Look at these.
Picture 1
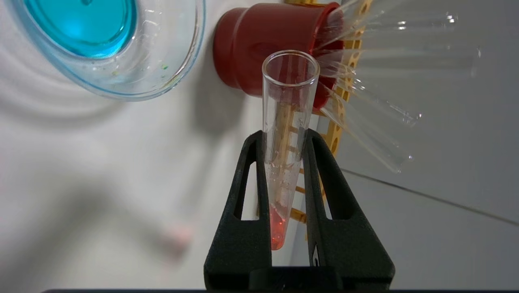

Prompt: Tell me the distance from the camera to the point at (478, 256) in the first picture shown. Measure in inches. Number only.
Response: 17.5

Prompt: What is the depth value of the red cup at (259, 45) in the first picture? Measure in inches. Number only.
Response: 7.6

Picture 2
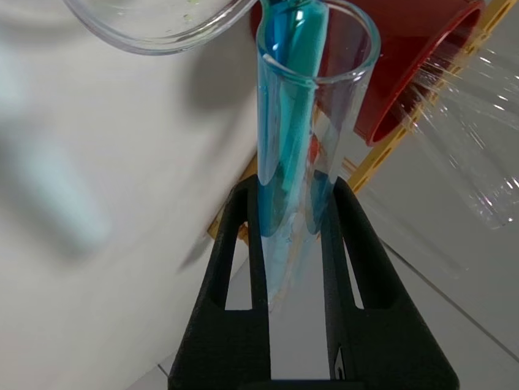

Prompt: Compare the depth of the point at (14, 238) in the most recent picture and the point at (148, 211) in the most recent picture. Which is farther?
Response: point at (148, 211) in the most recent picture

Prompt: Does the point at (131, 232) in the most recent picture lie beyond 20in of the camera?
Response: No

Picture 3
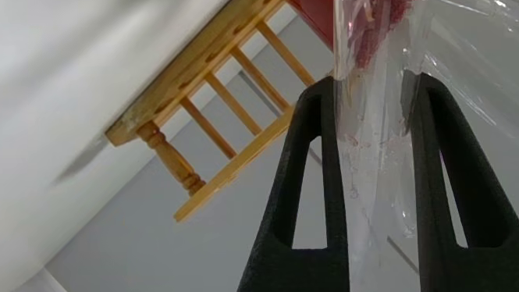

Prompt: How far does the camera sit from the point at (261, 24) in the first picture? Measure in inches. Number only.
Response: 7.6

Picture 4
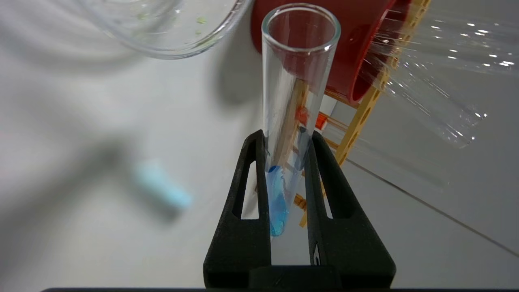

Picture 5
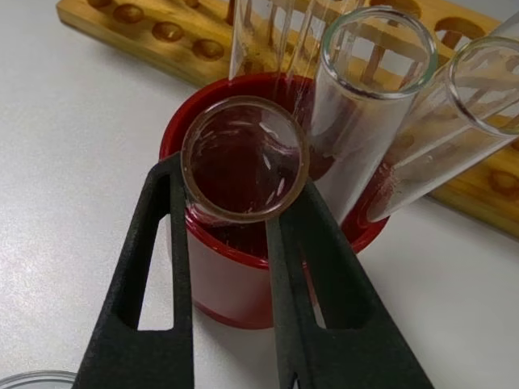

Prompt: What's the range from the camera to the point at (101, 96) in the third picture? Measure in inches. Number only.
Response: 12.6

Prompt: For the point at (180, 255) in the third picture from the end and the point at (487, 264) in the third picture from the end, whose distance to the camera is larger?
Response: point at (180, 255) in the third picture from the end

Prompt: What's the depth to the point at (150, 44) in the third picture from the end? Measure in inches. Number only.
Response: 11.8

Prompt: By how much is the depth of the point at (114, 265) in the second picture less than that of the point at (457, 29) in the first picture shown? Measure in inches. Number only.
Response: 4.2

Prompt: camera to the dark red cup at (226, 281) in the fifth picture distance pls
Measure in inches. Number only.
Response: 7.3

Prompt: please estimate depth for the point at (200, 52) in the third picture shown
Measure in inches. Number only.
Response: 13.7

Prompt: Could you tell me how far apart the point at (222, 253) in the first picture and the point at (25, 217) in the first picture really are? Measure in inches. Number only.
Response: 4.7

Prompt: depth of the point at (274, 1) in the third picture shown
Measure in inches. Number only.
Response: 14.0

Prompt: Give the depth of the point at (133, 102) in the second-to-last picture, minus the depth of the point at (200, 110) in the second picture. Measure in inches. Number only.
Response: -3.5

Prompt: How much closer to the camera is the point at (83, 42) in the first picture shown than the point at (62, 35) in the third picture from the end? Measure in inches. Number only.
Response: 3.2

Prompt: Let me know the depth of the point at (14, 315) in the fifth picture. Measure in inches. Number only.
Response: 8.8

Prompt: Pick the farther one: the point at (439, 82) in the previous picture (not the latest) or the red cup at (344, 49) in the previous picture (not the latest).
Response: point at (439, 82) in the previous picture (not the latest)

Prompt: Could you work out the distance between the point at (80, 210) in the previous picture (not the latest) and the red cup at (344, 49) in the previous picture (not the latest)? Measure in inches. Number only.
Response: 7.2

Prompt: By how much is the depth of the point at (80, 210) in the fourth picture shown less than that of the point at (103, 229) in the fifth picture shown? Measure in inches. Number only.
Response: 4.0

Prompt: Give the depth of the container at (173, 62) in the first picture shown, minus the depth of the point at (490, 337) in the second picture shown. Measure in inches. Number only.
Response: -13.1

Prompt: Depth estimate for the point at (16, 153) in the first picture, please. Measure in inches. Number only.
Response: 4.9

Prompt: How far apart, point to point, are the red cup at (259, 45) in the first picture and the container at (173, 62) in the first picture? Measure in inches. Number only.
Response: 2.6

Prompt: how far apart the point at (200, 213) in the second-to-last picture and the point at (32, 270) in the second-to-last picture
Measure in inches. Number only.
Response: 5.9

